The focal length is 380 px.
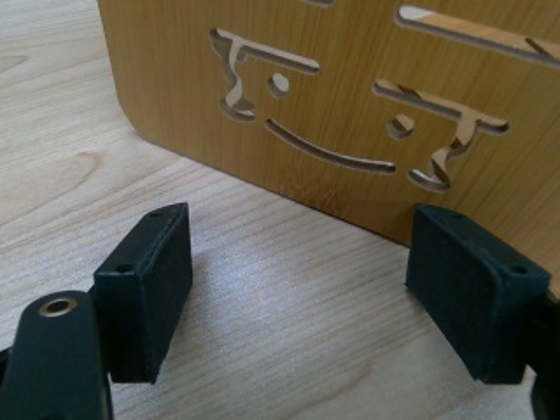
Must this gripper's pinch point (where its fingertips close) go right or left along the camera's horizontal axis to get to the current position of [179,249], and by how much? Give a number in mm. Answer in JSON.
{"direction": "left", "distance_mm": 26}

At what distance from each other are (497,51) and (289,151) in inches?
2.18

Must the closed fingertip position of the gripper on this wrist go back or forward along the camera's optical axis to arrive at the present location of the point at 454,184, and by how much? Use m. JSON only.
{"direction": "back", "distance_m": 0.027}

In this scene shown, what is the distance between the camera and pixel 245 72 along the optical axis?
94 mm

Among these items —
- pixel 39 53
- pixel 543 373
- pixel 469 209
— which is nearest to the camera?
pixel 543 373

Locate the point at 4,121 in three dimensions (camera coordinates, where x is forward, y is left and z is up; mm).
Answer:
(130, 99, 32)

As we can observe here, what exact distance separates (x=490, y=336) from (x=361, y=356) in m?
0.039

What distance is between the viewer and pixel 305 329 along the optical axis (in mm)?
102

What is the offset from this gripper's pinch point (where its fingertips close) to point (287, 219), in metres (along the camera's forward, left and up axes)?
(0.005, 0.003, 0.003)

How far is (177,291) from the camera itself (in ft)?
0.255

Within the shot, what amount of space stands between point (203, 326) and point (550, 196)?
85mm

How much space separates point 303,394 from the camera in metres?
0.093

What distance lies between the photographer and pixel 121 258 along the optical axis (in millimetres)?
62

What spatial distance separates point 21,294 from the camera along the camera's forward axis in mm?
101

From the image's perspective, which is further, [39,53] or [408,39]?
[39,53]

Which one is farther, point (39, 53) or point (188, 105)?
point (39, 53)

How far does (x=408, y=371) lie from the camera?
0.321 ft

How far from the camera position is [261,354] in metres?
0.098

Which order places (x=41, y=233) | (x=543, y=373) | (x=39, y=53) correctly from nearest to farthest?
(x=543, y=373)
(x=41, y=233)
(x=39, y=53)

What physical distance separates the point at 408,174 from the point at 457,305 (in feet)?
0.106

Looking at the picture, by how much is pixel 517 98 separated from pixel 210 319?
8.6 cm

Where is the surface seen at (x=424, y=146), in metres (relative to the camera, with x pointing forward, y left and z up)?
(0.089, -0.033, 0.015)

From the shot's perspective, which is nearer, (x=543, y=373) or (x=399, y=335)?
(x=543, y=373)

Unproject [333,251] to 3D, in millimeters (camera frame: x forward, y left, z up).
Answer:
(114, -16, -12)

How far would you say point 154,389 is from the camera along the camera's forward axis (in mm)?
92

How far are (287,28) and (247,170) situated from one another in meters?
0.053

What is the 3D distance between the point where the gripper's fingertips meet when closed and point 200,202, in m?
0.032
